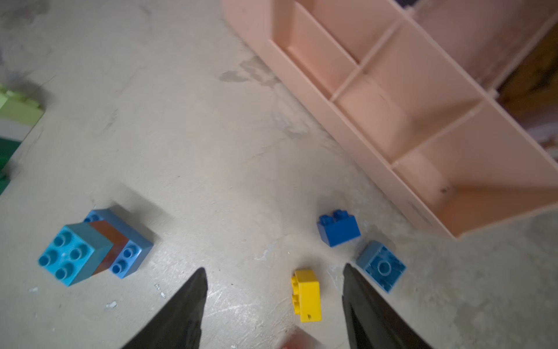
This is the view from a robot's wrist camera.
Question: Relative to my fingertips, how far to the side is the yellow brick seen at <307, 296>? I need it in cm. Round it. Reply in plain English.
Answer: Should be 3 centimeters right.

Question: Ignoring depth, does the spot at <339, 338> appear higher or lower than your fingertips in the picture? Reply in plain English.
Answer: The spot at <339, 338> is lower in the picture.

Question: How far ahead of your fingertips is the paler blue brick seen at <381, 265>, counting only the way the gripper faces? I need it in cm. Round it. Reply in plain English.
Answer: About 8 centimeters.

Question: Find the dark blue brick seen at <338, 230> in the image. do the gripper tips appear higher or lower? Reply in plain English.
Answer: The gripper tips are lower in the image.

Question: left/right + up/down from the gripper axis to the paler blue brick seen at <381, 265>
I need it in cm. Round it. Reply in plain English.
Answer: The in-plane displacement from the gripper axis to the paler blue brick seen at <381, 265> amounts to 11 centimeters right and 8 centimeters down.

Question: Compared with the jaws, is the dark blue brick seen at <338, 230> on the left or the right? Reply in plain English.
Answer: Right, judging by the image.

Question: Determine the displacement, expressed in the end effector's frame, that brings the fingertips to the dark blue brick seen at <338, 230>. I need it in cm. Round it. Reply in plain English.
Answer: The TCP reaches the dark blue brick seen at <338, 230> after a tool-frame translation of 6 centimeters right, 4 centimeters down and 8 centimeters forward.

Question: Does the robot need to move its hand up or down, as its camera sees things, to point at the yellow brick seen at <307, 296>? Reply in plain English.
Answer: It's down.

